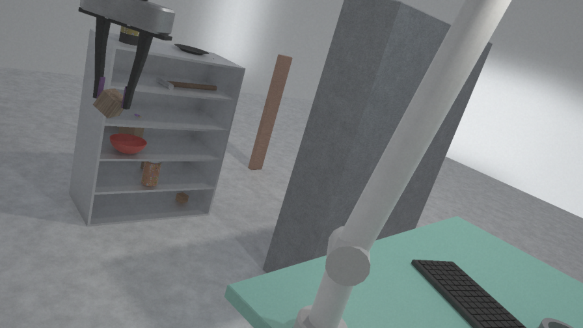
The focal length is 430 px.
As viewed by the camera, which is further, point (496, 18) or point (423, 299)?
point (423, 299)

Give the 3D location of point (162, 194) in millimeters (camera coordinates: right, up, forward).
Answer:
(-707, -170, 2377)

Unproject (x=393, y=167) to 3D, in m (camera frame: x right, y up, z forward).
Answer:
(0.139, -0.005, 0.585)

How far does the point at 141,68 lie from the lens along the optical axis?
2.035 ft

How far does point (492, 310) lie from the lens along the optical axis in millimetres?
918

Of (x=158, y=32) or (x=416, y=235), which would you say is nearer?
(x=158, y=32)

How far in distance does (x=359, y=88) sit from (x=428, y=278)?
803 millimetres

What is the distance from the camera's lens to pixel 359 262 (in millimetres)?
620

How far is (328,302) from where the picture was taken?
0.66 metres

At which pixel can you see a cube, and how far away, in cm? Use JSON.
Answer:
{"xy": [109, 103], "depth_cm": 62.6}

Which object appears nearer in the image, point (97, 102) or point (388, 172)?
point (388, 172)

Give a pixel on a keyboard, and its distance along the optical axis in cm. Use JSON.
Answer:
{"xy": [466, 295], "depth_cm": 94.6}

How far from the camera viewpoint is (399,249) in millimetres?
1106

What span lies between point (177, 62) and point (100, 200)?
790 mm

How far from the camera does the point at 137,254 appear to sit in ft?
6.01

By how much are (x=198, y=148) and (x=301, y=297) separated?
159.5cm

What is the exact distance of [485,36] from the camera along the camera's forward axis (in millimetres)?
526

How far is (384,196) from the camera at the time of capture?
0.60 meters

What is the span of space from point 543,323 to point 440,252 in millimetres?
299
